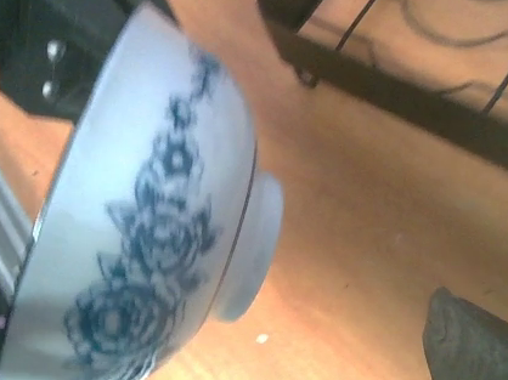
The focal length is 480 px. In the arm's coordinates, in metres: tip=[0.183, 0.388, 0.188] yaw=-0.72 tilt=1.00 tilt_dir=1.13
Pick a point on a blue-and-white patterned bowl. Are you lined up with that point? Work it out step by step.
Blue-and-white patterned bowl: pixel (154, 237)
Going straight down, the gripper lands at: (347, 377)
Error right in the picture: about -0.008 m
Error up in the picture: about 0.017 m
Picture right, in the arm's axes = (cos(yaw), sin(yaw)) = (cos(-0.72), sin(-0.72)) = (0.752, -0.659)
Picture up, in the arm's axes = (-sin(yaw), cos(yaw)) = (0.659, 0.752)
Move = error right * picture right + error up * picture up = -0.008 * (0.752, -0.659) + 0.017 * (0.659, 0.752) = (0.005, 0.018) m
Target = tip + move = (0.183, 0.388) + (0.005, 0.018) = (0.188, 0.406) m
Length of the move = sqrt(0.005^2 + 0.018^2) = 0.019 m
Lined up (within 0.02 m)? 0.019 < 0.02, so yes
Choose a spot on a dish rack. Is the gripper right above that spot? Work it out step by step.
Dish rack: pixel (439, 1)
Going straight down, the gripper lands at: (347, 377)
Error right in the picture: about 0.088 m
Error up in the picture: about 0.217 m
Picture right, in the arm's axes = (cos(yaw), sin(yaw)) = (cos(-0.72), sin(-0.72)) = (0.752, -0.659)
Picture up, in the arm's axes = (-sin(yaw), cos(yaw)) = (0.659, 0.752)
Move = error right * picture right + error up * picture up = 0.088 * (0.752, -0.659) + 0.217 * (0.659, 0.752) = (0.209, 0.105) m
Target = tip + move = (0.183, 0.388) + (0.209, 0.105) = (0.392, 0.493) m
Length of the move = sqrt(0.209^2 + 0.105^2) = 0.234 m
Lined up (within 0.02 m)? 0.234 >= 0.02, so no
